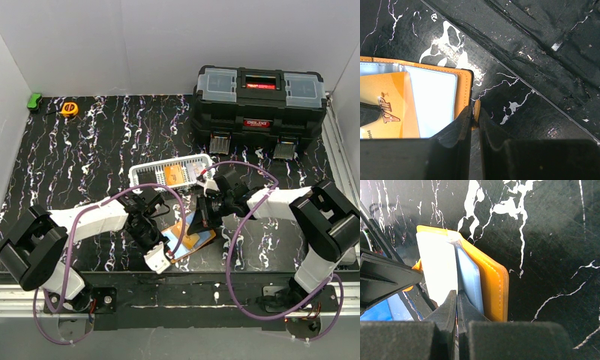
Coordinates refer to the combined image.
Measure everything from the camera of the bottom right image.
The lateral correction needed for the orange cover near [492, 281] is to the right.
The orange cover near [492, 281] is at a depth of 4.7 in.
